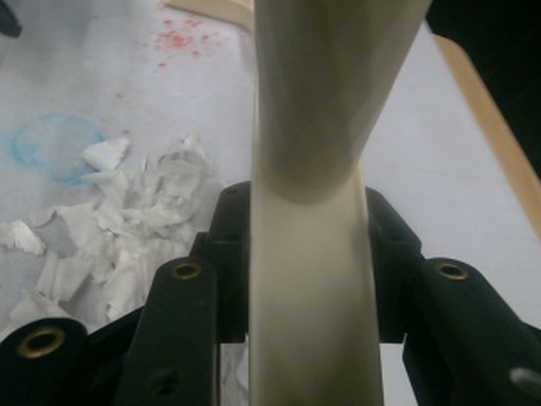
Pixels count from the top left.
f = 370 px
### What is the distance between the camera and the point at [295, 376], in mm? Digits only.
71

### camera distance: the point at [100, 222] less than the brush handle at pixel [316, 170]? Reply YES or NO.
NO

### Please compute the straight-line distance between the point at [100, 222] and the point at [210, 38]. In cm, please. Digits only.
18.5

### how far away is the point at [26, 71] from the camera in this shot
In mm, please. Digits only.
214

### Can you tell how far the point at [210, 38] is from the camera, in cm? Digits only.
29.5

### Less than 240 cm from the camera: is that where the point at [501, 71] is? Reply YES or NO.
YES

